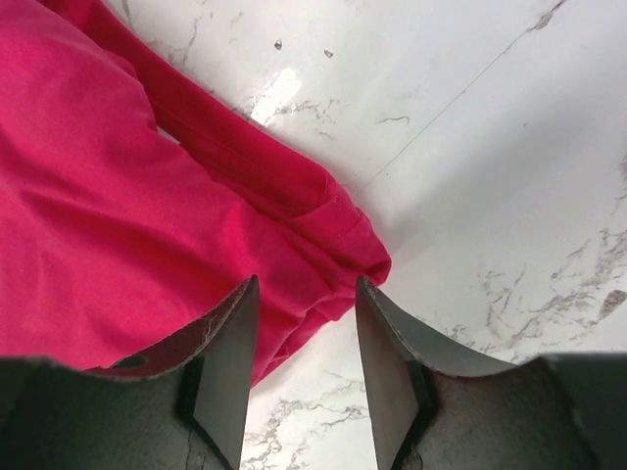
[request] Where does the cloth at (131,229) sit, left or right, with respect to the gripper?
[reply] To reach the cloth, the hand has to go left.
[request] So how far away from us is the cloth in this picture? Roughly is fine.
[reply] The scene depth at the cloth is 155 mm.
